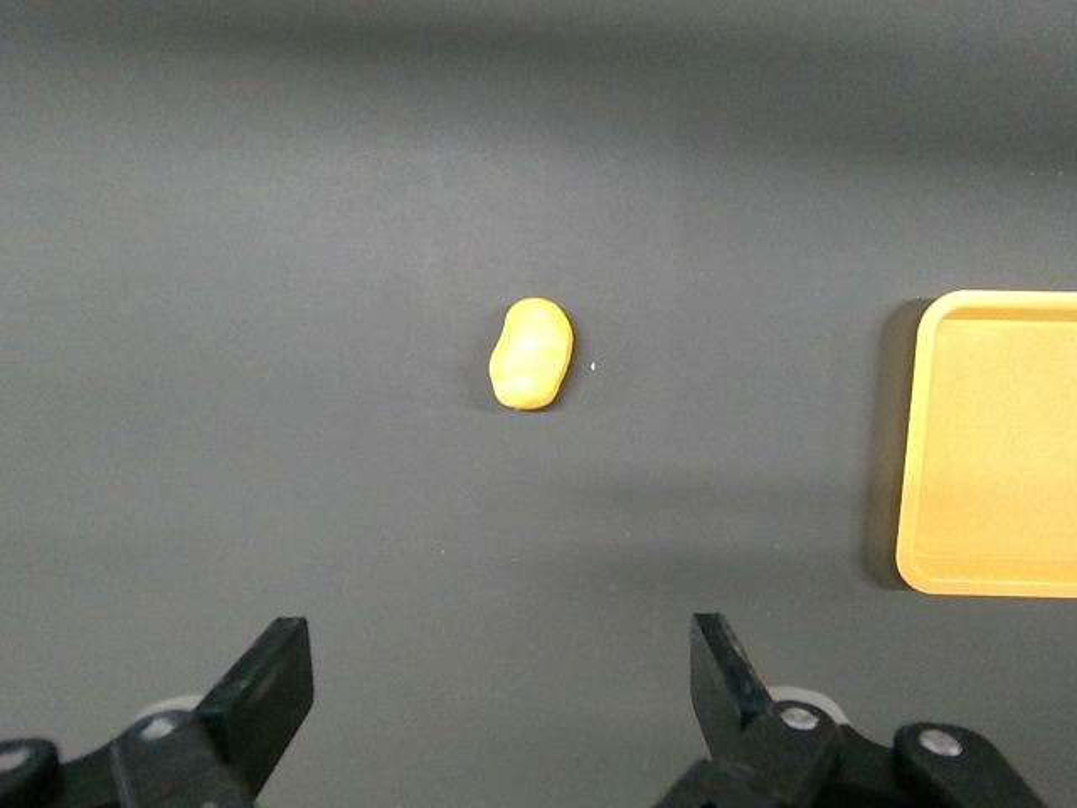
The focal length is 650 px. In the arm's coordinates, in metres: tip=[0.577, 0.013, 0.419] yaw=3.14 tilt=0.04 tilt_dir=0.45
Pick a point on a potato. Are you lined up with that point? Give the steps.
Potato: at (530, 356)
Going straight down, the gripper lands at: (549, 431)
Error right in the picture ≈ -0.013 m
Error up in the picture ≈ 0.069 m
Picture right, in the arm's axes = (cos(yaw), sin(yaw)) = (cos(3.14), sin(3.14)) = (-1.000, 0.002)
Picture up, in the arm's axes = (-sin(yaw), cos(yaw)) = (-0.002, -1.000)
Move = error right × picture right + error up × picture up = -0.013 × (-1.000, 0.002) + 0.069 × (-0.002, -1.000) = (0.013, -0.069) m
Target = tip + move = (0.577, 0.013) + (0.013, -0.069) = (0.590, -0.056) m
Distance to move = √(0.013² + (-0.069)²) = 0.070 m
Lined up (within 0.02 m)? 0.070 ≥ 0.02, so no
